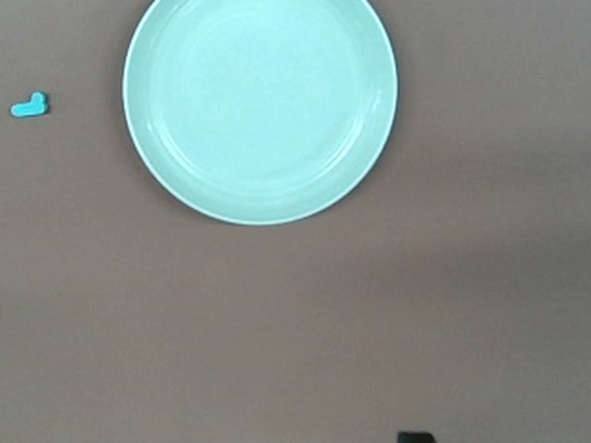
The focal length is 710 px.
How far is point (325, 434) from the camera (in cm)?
59.9
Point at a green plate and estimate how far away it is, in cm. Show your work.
Position in the image: (259, 86)
Endpoints: (123, 88), (396, 88)
Apparent span = 396 − 123 = 273 px
Actual span ≈ 19.8 cm
Depth = focal length × actual span / apparent span = 710 × 19.8 / 273 = 51.5 cm
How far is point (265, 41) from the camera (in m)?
0.523
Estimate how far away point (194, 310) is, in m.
0.575
